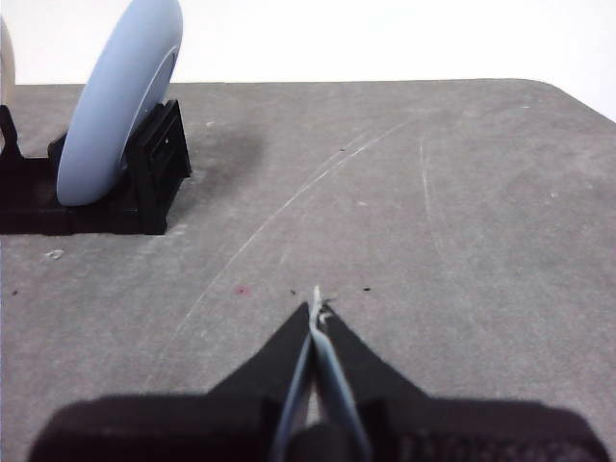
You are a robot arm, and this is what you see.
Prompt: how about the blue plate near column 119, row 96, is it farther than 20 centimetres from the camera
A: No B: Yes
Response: B: Yes

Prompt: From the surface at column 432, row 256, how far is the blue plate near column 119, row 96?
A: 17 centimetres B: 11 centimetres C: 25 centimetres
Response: C: 25 centimetres

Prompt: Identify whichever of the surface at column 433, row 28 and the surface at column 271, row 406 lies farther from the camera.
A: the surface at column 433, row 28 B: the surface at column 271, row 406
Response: A: the surface at column 433, row 28

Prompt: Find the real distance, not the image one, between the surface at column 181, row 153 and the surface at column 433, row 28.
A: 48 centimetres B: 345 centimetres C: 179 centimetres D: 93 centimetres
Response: A: 48 centimetres

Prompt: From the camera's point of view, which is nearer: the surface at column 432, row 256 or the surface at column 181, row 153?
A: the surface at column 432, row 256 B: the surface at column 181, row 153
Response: A: the surface at column 432, row 256

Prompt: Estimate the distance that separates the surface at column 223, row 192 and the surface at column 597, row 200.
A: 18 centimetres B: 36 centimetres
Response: B: 36 centimetres

